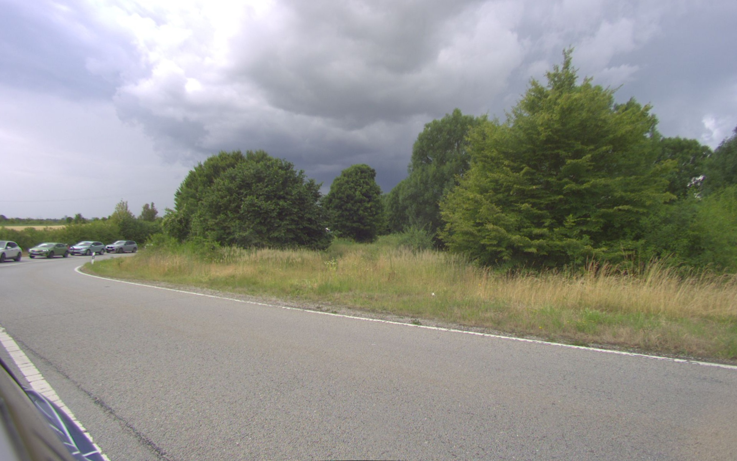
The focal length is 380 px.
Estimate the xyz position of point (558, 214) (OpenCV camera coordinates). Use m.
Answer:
(6.18, -0.44, 12.08)

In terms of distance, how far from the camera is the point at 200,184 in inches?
1239

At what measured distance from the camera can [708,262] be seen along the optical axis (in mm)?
9943

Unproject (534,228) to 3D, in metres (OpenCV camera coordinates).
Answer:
(5.30, -0.03, 11.84)

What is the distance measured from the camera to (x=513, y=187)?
12.7 metres

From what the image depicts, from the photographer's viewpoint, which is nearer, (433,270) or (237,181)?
(433,270)

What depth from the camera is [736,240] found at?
405 inches

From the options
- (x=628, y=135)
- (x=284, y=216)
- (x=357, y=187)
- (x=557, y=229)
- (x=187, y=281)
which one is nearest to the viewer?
(x=628, y=135)

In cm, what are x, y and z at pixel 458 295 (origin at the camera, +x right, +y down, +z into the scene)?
(221, 149, 886)

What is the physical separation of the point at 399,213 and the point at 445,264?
50088 mm

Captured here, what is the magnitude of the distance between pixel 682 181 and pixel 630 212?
27460 millimetres

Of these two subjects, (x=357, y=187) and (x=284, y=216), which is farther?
(x=357, y=187)

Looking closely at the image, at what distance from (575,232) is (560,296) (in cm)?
462

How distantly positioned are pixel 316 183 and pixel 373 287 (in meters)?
17.0

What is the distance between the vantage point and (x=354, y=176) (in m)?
49.0

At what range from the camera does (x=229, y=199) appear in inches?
901

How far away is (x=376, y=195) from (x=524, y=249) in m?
38.8

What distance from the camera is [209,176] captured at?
32.1 meters

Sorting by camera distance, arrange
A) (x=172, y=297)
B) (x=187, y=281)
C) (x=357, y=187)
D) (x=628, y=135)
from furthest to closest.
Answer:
(x=357, y=187) → (x=187, y=281) → (x=628, y=135) → (x=172, y=297)

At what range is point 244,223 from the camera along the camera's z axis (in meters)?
23.0

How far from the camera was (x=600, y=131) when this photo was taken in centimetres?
1111

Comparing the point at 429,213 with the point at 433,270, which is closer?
the point at 433,270

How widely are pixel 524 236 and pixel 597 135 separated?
351 cm
